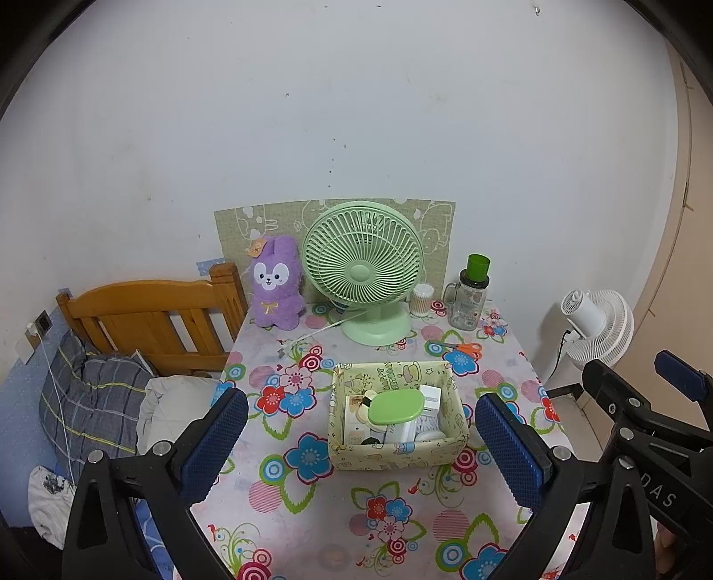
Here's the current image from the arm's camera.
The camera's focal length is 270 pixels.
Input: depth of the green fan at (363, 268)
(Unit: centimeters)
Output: It's roughly 45.7 centimeters from the lens.
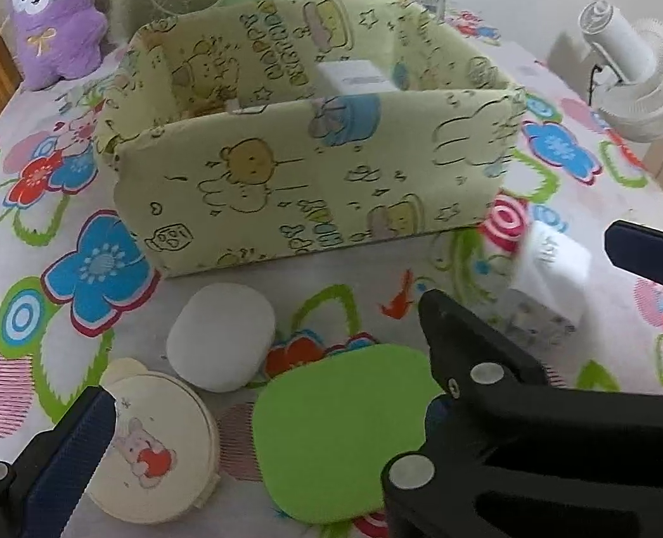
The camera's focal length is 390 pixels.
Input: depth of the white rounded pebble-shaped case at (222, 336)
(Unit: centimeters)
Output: It's roughly 17.3 centimeters from the lens.
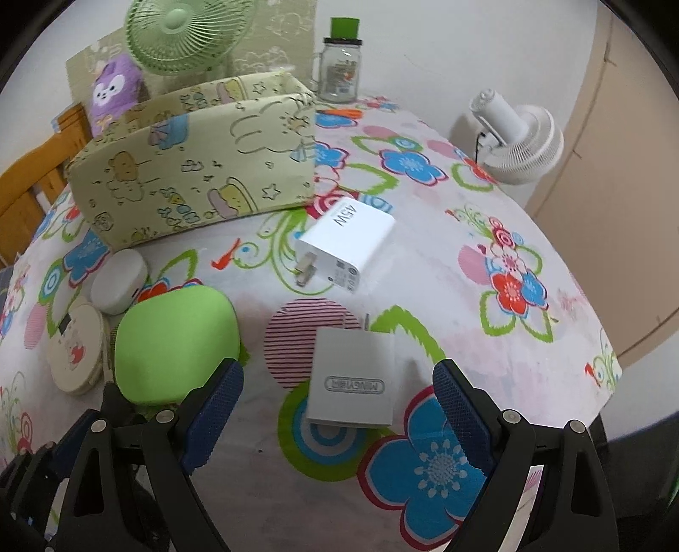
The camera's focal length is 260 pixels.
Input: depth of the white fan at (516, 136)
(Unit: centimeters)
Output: It's roughly 48.3 centimeters from the lens.
